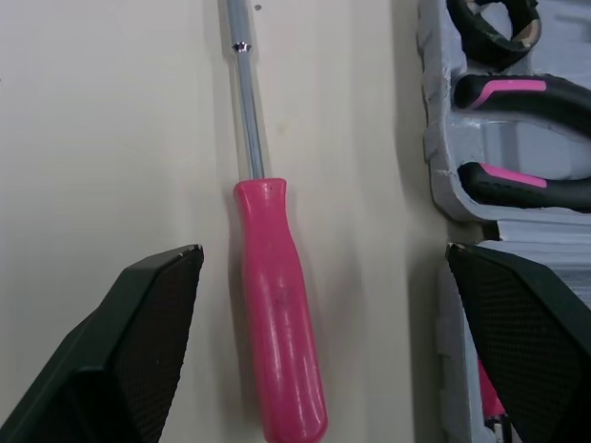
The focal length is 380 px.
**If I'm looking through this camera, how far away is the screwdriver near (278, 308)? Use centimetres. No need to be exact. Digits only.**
12

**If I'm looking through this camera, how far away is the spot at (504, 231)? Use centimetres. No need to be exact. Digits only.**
14

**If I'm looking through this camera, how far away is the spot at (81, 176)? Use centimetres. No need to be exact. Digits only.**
14

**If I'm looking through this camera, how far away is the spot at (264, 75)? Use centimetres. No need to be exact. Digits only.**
16

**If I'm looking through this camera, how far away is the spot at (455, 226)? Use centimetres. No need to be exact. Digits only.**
15

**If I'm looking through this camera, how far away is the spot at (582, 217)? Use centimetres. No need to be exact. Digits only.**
15

